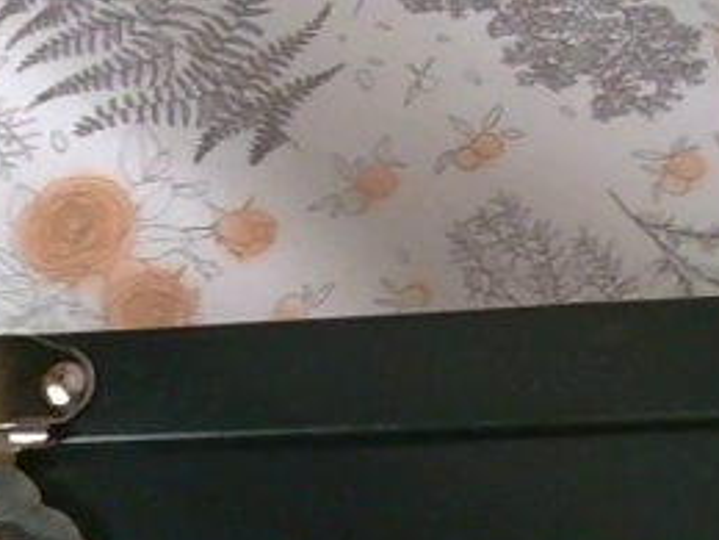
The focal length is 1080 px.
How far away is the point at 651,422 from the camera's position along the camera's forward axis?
0.383ft

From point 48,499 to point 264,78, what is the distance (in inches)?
10.66

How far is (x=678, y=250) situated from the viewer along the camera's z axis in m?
0.329

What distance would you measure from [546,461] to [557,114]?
0.254 metres

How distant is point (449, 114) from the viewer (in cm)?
36.0

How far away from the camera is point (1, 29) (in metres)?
0.395

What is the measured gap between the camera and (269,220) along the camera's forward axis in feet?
1.133

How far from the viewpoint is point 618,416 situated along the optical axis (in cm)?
11.7

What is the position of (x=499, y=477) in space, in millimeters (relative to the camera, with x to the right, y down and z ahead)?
(15, 22, 116)

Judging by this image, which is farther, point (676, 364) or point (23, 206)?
point (23, 206)

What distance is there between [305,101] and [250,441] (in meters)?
0.258

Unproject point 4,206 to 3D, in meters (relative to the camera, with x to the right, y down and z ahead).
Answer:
(-0.119, -0.021, 0.356)

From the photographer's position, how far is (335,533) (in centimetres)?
11.5

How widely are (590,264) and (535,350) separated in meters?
0.213

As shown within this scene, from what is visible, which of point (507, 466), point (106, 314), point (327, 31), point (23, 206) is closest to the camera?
point (507, 466)

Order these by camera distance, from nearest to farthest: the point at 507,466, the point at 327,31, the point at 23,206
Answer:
the point at 507,466 < the point at 23,206 < the point at 327,31

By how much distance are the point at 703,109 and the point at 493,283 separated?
0.301 ft

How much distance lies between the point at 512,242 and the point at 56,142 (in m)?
0.158

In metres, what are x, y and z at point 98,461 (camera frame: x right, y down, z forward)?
(-0.030, 0.022, 0.120)

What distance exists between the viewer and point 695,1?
374 millimetres

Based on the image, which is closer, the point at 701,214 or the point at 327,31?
the point at 701,214

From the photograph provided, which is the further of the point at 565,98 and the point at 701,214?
the point at 565,98

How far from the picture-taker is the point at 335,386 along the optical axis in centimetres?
12.3
